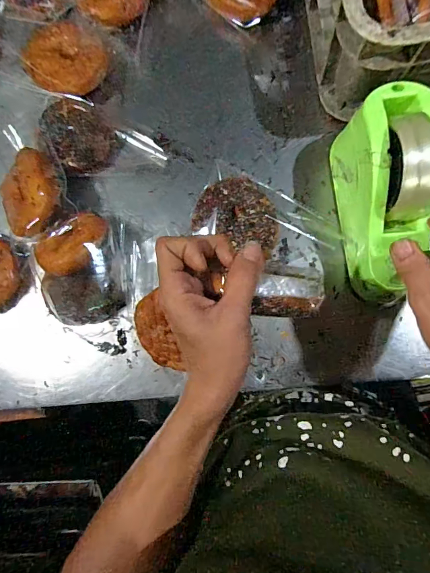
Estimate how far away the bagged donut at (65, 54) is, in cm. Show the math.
Endpoints: (21, 57), (110, 57)
Physical size ≈ 11.4 cm
Apparent size = 110 − 21 = 89 px
Focal length ≈ 380 px
Distance from the camera = focal length × physical size ÷ apparent size = 380 × 11.4 ÷ 89 = 48.7 cm
